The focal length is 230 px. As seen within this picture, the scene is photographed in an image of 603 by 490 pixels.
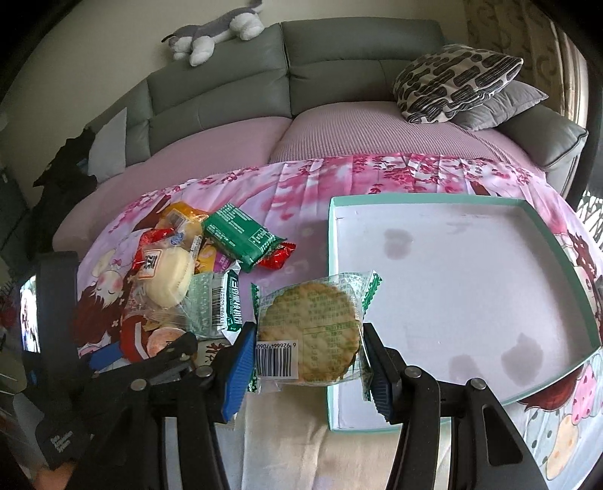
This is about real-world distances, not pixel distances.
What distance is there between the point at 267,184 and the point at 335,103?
0.662 meters

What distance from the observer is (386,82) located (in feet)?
2.205

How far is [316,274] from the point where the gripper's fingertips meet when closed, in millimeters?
102

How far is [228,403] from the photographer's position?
0.064 m

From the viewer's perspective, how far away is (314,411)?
14.6 cm

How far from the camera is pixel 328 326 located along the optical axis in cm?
10.0

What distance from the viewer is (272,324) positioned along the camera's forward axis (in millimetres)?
109

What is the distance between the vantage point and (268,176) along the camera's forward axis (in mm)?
376

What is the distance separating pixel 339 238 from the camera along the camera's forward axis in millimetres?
252

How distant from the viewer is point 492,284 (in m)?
0.177

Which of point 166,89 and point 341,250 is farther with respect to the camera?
point 166,89

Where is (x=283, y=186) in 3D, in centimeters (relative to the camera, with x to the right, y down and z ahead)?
(-3.5, -12.4, 34.6)

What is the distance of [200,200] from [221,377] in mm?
369

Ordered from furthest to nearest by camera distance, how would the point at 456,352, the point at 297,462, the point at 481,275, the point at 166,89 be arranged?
the point at 166,89 > the point at 481,275 > the point at 456,352 > the point at 297,462

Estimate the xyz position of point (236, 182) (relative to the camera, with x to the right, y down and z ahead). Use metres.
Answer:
(-0.126, -0.151, 0.386)

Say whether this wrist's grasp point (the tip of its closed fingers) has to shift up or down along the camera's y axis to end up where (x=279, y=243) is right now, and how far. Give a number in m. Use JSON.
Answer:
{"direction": "up", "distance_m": 0.060}

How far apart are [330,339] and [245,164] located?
0.511 m

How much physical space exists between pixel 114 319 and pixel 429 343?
367 millimetres

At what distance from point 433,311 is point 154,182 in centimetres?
73.8

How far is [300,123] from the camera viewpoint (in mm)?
638

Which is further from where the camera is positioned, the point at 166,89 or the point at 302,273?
the point at 166,89

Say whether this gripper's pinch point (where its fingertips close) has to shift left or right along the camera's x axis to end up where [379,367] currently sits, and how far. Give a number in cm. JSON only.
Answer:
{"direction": "right", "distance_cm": 2.7}

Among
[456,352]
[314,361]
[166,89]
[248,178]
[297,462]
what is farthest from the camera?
[166,89]

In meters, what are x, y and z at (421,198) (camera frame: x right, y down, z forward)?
(0.137, -0.079, 0.243)

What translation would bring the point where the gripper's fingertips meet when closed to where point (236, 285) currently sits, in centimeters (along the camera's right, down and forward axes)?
(-6.3, -1.9, 7.1)

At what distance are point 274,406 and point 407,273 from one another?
0.166 meters

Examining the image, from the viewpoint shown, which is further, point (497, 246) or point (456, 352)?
point (497, 246)
